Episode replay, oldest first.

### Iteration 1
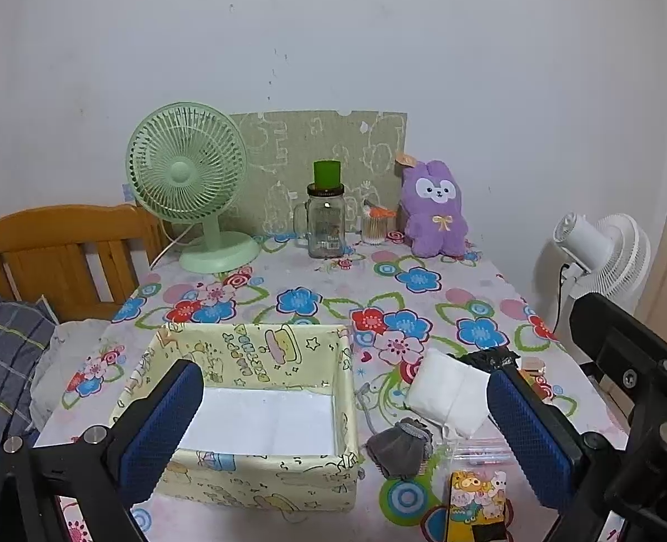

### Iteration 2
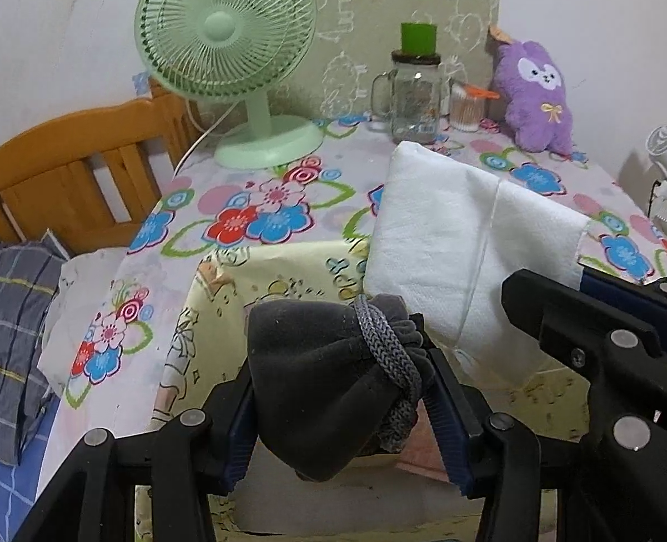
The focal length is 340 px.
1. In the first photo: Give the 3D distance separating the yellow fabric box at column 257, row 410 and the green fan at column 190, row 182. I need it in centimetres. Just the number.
37.2
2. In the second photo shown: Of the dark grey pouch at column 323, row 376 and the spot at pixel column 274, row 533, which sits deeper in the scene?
spot at pixel column 274, row 533
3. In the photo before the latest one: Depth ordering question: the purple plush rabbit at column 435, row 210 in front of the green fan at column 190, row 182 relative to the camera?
nope
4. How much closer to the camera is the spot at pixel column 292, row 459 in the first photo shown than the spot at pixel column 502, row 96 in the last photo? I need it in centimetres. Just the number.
29.1
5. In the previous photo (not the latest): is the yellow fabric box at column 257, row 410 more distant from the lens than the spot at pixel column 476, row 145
nope
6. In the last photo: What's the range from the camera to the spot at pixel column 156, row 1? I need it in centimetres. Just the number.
25.4
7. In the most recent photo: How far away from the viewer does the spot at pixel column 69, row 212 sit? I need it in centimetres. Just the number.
66.7
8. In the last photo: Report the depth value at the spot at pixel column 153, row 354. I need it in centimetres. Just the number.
25.6
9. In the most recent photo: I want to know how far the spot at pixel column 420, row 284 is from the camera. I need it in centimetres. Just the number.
13.4
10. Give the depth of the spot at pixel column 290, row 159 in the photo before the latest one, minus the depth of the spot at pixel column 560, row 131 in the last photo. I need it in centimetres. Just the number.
29.0
